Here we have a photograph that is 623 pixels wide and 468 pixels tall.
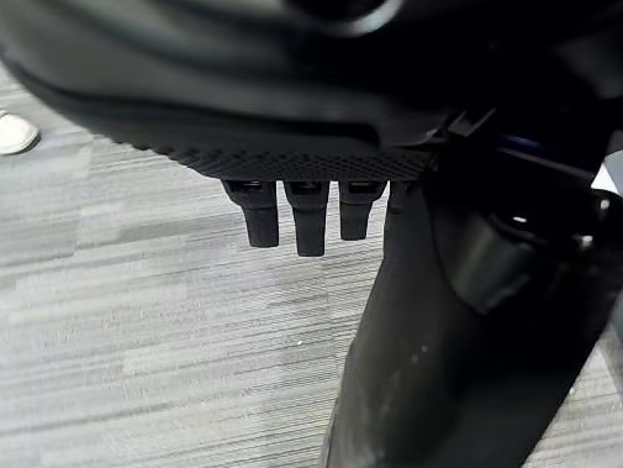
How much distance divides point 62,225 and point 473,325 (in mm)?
827

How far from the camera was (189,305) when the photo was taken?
0.64m

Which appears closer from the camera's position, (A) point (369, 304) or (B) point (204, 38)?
(B) point (204, 38)

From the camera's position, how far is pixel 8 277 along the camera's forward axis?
0.69 m

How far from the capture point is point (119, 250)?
69.7 cm

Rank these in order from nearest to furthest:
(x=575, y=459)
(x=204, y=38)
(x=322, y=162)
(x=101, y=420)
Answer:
(x=204, y=38) → (x=322, y=162) → (x=575, y=459) → (x=101, y=420)

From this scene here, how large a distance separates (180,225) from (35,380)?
328 mm

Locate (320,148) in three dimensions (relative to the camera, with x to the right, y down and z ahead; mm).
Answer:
(2, -15, 68)

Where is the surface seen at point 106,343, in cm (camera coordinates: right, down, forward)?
(-33.0, 17.9, 62.4)

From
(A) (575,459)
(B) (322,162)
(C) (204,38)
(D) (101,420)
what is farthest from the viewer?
(D) (101,420)

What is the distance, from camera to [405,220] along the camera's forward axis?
0.230 ft

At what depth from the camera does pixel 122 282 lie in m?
0.67

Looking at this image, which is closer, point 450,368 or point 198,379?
point 450,368

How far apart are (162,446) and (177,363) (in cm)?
11.6

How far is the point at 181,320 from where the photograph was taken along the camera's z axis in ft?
2.07

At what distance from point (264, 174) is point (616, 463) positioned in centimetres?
70.0

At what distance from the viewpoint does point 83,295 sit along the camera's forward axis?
0.66 metres

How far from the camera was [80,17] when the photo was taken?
0.154ft

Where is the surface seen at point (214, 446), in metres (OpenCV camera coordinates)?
(-0.142, 0.312, 0.549)

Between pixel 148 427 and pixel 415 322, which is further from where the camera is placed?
pixel 148 427

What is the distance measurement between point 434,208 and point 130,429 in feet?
2.14

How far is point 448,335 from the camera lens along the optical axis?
6.2 centimetres

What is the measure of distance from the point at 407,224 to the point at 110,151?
2.818ft
